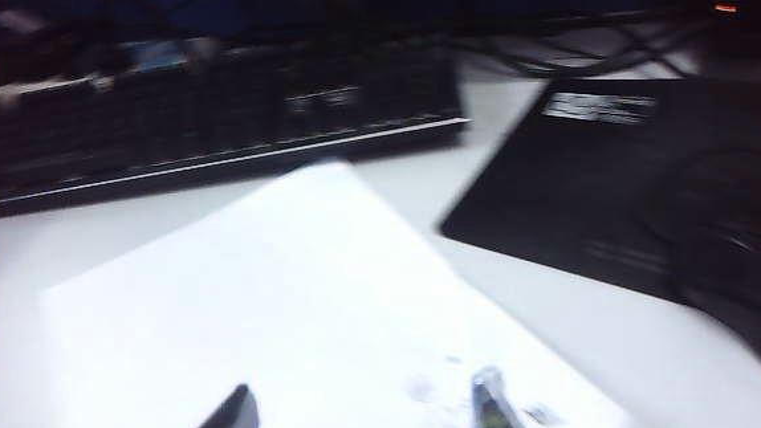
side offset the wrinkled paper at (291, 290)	7.1 cm to the left
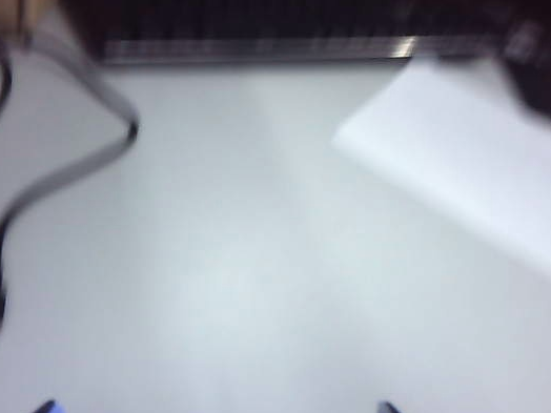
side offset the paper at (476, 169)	17.6 cm to the right
